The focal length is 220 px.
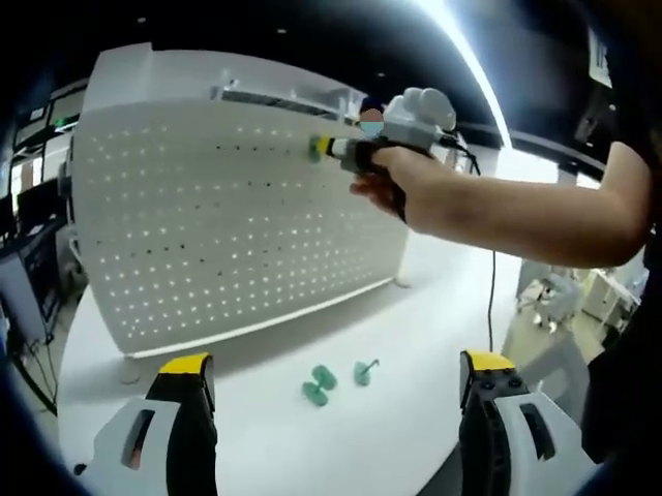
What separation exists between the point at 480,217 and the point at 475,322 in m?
0.453

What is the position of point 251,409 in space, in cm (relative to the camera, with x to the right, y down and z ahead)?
(-11.1, 21.0, 22.4)

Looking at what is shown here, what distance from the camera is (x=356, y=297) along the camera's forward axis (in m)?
0.532

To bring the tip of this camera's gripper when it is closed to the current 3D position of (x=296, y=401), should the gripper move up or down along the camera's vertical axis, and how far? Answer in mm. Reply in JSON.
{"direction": "down", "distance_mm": 155}

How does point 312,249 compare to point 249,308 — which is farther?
point 312,249

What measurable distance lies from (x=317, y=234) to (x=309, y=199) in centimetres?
6.6

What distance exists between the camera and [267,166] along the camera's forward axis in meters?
0.284

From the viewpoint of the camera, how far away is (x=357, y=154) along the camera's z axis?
232 mm

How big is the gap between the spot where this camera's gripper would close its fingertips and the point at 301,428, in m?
0.198

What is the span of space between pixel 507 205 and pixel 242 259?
1.087 feet

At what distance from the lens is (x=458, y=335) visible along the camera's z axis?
0.414 m

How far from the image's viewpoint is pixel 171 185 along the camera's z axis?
20.6 centimetres

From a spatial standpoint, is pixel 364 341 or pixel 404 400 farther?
pixel 364 341

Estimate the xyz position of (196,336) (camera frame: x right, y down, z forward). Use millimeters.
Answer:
(-233, 140, 296)

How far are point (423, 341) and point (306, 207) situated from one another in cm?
34.4

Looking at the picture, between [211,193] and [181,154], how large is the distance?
2.71 inches

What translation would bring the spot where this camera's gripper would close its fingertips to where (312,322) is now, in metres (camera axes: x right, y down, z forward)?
(-0.041, 0.088, 0.296)

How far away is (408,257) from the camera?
0.829m

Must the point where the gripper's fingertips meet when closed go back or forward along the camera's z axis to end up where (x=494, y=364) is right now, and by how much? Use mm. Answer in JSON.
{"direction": "back", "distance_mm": 48}

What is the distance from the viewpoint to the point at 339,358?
0.343 meters

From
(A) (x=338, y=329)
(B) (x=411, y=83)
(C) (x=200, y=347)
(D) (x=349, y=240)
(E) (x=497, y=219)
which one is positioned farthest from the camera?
(B) (x=411, y=83)

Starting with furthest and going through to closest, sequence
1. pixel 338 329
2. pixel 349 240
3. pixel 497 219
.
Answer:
pixel 349 240
pixel 338 329
pixel 497 219

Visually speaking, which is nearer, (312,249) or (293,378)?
(293,378)

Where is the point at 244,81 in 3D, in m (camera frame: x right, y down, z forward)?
(-1.111, -2.117, 1.916)

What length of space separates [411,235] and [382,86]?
120.85 inches

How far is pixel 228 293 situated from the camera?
0.315m

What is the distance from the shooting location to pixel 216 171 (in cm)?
23.9
